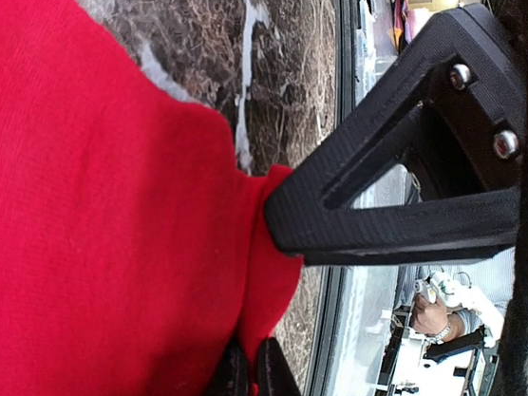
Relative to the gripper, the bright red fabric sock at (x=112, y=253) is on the left.
